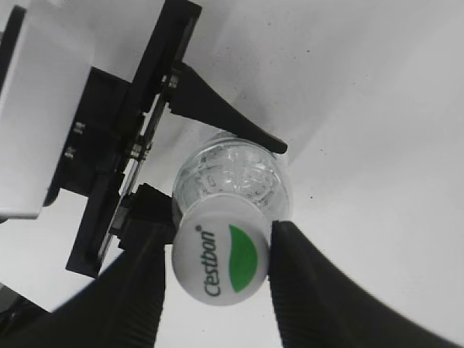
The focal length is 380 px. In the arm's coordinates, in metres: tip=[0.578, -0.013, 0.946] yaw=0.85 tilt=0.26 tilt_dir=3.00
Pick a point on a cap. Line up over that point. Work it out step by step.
Cap: at (221, 260)
Where the gripper would land: (218, 251)
Gap right in the image ≈ 0.002 m
Gap up in the image ≈ 0.001 m
Image right, in the arm's axes = (cos(yaw), sin(yaw)) = (cos(0.85), sin(0.85)) = (0.660, 0.751)
Image up, in the arm's axes = (-sin(yaw), cos(yaw)) = (-0.751, 0.660)
Move = gap right · image right + gap up · image up = 0.002 · (0.660, 0.751) + 0.001 · (-0.751, 0.660) = (0.001, 0.002) m
Goal = tip + move = (0.578, -0.013) + (0.001, 0.002) = (0.579, -0.011) m
Distance to move = √(0.001² + 0.002²) = 0.002 m
Lined up before moving (within 0.02 m)? 0.002 < 0.02, so yes
